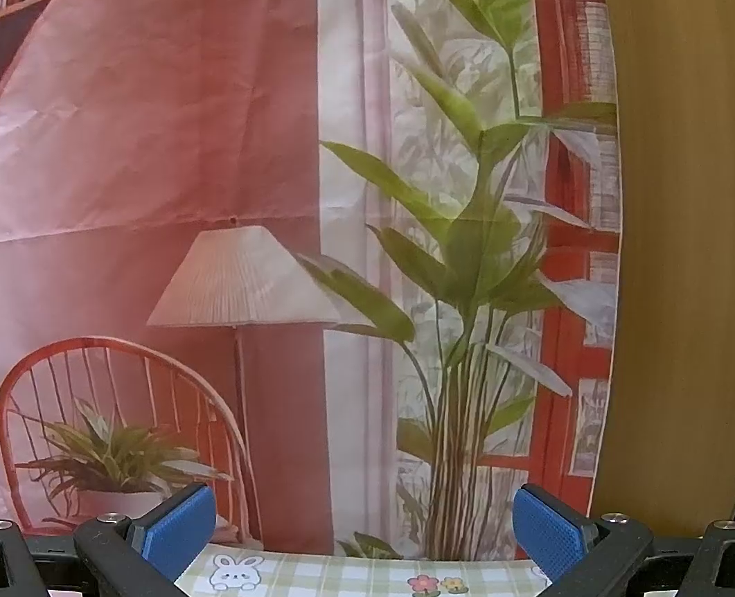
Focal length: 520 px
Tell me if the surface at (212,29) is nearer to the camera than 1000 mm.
yes
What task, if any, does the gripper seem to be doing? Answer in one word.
None
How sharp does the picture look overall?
Slightly soft and hazy
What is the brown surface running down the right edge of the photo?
It is a plain brown panel that looks like wood.
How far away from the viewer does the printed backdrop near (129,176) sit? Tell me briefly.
Estimated at 555 mm.
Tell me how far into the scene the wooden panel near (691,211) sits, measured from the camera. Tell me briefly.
Roughly 589 mm from the viewpoint.
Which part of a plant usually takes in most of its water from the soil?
The roots
